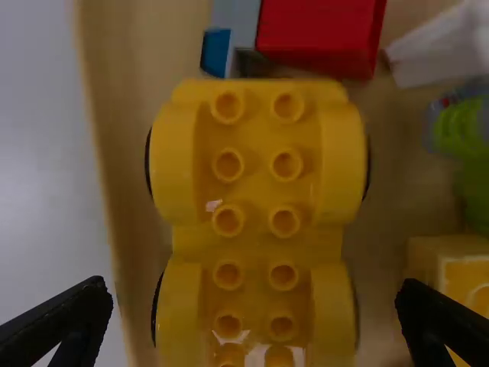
Give the distance from the end effector fingertips to the red block at x=322, y=34. [centimeters]
About 7.7 cm.
Give the distance from the end effector fingertips to the yellow block at x=458, y=267. [centimeters]
About 6.3 cm.
